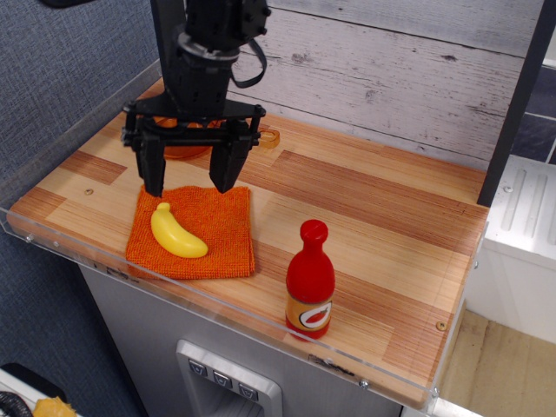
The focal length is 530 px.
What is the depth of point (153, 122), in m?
0.351
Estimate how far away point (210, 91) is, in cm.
34.6
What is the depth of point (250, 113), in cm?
37.5
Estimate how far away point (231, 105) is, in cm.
37.7
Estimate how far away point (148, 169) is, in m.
0.359
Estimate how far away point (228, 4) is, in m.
0.310
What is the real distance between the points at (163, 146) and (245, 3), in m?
0.106
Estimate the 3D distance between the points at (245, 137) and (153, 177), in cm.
7.1
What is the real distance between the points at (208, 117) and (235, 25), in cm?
6.3
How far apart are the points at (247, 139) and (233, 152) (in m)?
0.014
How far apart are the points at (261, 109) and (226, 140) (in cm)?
3.5
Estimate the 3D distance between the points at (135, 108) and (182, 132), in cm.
3.9
